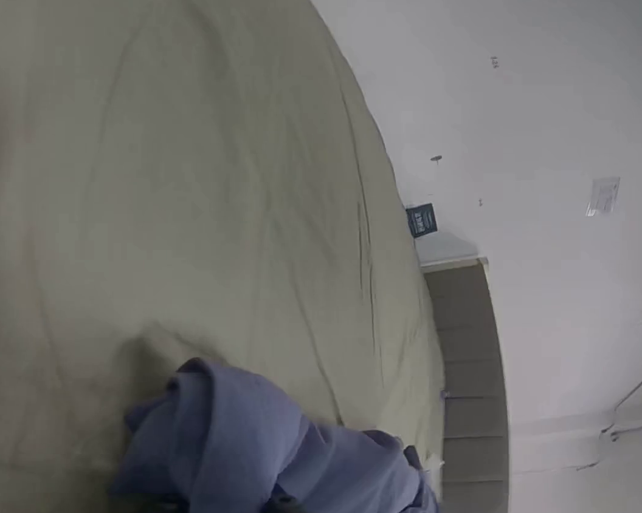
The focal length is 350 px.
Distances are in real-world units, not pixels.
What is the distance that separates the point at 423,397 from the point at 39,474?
0.91m

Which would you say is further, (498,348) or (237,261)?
(498,348)

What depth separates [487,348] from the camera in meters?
1.31

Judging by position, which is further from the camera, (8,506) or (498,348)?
(498,348)

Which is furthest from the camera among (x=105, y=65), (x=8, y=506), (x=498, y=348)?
(x=498, y=348)

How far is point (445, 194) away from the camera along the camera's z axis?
140.3cm

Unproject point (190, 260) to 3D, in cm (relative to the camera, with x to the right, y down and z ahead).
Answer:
(-5.0, 0.1, 12.8)

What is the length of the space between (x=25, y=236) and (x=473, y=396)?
56.14 inches

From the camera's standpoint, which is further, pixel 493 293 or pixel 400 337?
pixel 493 293

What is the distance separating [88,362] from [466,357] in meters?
1.45

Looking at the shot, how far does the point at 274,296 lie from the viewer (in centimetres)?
18.6

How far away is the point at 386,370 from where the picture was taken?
1.436 ft

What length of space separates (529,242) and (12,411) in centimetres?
188.5

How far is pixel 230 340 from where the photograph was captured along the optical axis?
0.14 meters

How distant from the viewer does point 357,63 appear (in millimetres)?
1003

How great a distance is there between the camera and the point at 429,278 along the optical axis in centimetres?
162.0

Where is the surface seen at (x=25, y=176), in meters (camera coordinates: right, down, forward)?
(-0.076, -0.027, 0.069)

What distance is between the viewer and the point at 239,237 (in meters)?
0.17

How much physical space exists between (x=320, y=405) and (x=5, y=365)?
196 millimetres

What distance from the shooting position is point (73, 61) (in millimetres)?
89

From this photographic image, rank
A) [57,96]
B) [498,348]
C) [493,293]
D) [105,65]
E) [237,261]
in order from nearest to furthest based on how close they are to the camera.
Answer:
[57,96] → [105,65] → [237,261] → [498,348] → [493,293]

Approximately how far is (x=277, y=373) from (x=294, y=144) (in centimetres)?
18.1

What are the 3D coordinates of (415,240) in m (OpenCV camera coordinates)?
(0.445, -0.086, 1.618)
